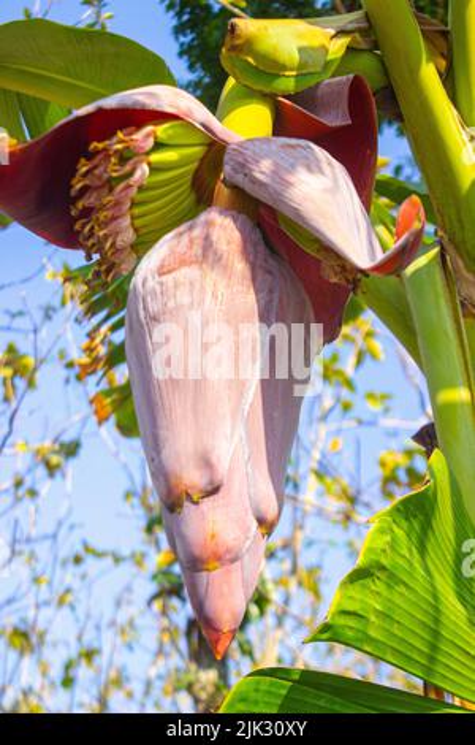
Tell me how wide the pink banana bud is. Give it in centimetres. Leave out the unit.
10.6
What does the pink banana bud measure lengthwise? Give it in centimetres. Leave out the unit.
29.0
